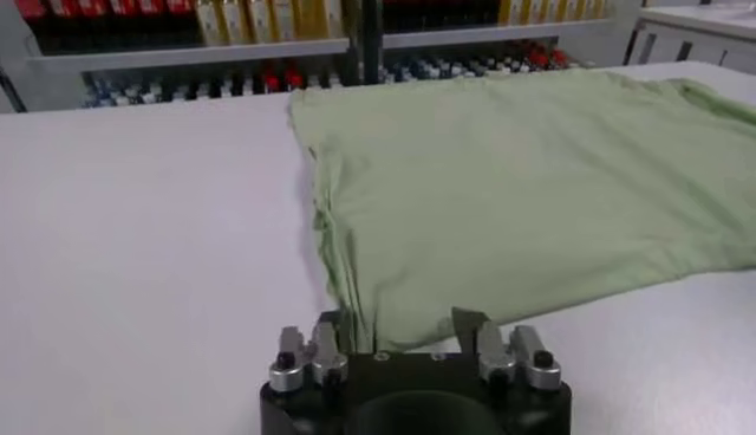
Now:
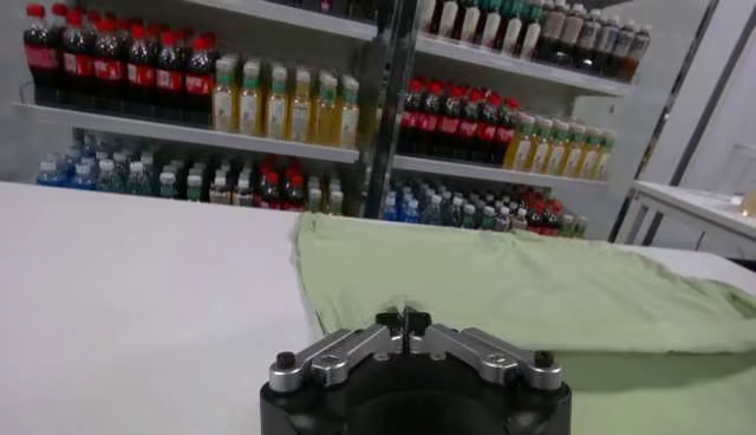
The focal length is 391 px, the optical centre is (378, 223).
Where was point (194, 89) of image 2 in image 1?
[176, 7]
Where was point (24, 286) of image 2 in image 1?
[100, 168]
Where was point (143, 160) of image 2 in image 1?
[153, 91]
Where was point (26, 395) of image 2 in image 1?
[128, 217]
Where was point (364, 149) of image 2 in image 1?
[352, 34]
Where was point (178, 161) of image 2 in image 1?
[184, 86]
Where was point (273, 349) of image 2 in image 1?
[280, 177]
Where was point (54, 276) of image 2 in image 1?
[117, 160]
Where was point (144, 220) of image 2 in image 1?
[167, 118]
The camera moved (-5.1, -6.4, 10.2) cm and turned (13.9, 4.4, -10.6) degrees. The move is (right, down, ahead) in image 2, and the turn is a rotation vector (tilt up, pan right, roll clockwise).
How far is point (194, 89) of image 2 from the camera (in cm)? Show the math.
Match in image 1: (176, 7)
Lens distortion: small
Without the rotation = (176, 7) rotated by (-13.9, -4.4, 10.6) degrees = (193, 80)
Parallax in y = 80 - 89 = -9 px, too small to triangulate
Depth ~ 105.8 cm
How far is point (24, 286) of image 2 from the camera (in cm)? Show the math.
Match in image 1: (100, 168)
Lens distortion: small
Without the rotation = (100, 168) rotated by (-13.9, -4.4, 10.6) degrees = (66, 207)
Parallax in y = 207 - 286 = -79 px
Pixels from centre = 207 - 223 = -16 px
Depth = (focal length * move down - pixels from centre * move ahead) / parallax = (391 * (-6.4) - (-16) * 10.2) / (-79) = (-2502.4 - (-163.2)) / (-79) = -2339.2 / (-79) = 29.6 cm
